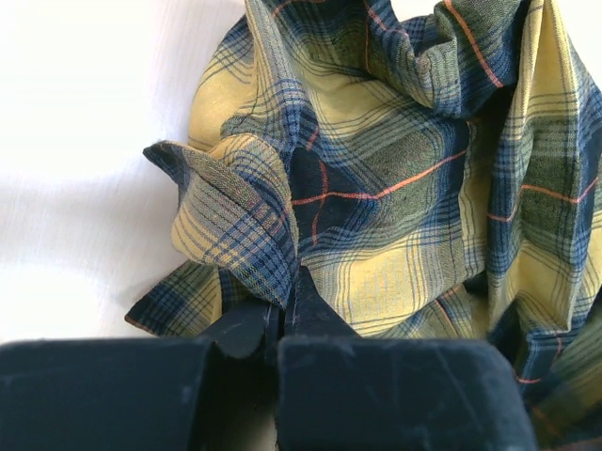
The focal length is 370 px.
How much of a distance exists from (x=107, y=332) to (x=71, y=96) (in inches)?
4.69

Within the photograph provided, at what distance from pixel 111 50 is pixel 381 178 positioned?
5.70 inches

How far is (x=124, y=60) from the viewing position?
18.0cm

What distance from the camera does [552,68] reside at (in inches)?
6.02

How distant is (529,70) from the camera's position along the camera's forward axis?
0.153m

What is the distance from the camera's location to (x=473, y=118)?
0.611 feet

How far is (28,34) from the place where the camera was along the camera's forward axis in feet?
0.542

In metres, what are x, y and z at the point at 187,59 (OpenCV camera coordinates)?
(-0.061, -0.089, 0.191)

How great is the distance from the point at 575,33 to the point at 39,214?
390 mm

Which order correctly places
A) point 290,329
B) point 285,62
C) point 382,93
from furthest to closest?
point 382,93 → point 285,62 → point 290,329

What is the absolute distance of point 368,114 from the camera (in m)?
0.181

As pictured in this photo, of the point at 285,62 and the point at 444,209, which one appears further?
the point at 444,209

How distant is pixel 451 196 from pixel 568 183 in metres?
0.052

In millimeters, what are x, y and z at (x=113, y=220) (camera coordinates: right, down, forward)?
(-97, -5, 187)

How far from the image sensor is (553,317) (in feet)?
0.650

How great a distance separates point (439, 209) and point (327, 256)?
6.9cm

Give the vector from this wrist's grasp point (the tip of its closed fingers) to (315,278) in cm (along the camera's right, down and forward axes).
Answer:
(1.1, 0.6, 2.5)

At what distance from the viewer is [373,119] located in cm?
18.0

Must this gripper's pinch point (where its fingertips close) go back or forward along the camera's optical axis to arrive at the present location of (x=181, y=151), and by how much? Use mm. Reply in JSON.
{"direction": "back", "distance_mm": 35}

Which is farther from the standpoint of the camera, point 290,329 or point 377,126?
point 377,126

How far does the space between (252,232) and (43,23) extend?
0.155 meters

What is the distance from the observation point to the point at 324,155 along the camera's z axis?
16.8cm

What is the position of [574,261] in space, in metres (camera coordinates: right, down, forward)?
(0.132, 0.015, 0.177)

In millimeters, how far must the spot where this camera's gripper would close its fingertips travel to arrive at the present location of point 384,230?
58

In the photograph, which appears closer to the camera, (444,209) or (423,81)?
(423,81)

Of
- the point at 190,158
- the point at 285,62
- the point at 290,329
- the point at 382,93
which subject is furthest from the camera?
the point at 382,93

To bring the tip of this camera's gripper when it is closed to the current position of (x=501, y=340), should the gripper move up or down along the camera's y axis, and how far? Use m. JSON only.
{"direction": "down", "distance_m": 0.050}
